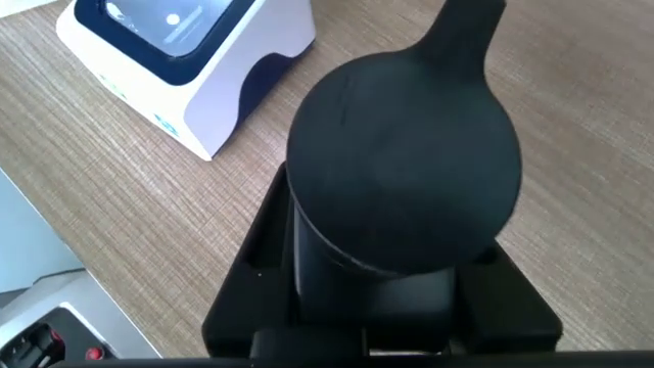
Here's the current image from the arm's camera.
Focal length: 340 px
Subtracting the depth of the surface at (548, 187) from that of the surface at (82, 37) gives -3 centimeters.
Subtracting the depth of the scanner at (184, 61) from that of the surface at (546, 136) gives 4 centimeters.
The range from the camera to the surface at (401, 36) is 22 centimeters.
